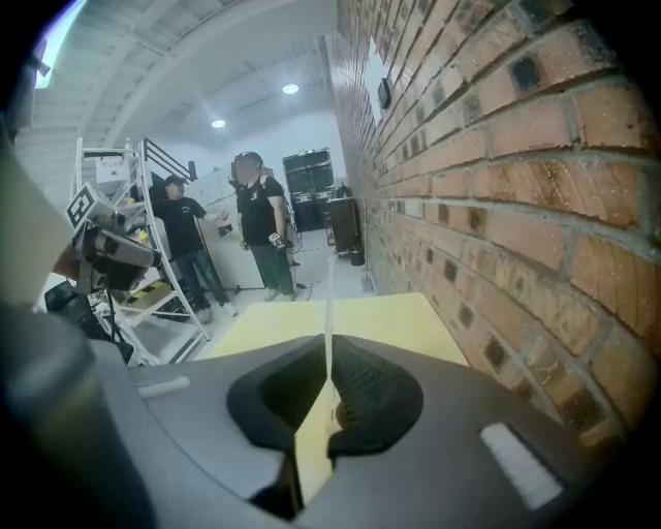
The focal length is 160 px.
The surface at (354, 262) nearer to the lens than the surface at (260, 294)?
no

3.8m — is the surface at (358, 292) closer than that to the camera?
yes

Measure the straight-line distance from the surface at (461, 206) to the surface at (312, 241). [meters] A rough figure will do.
4.3

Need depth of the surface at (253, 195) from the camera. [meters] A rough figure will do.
1.3

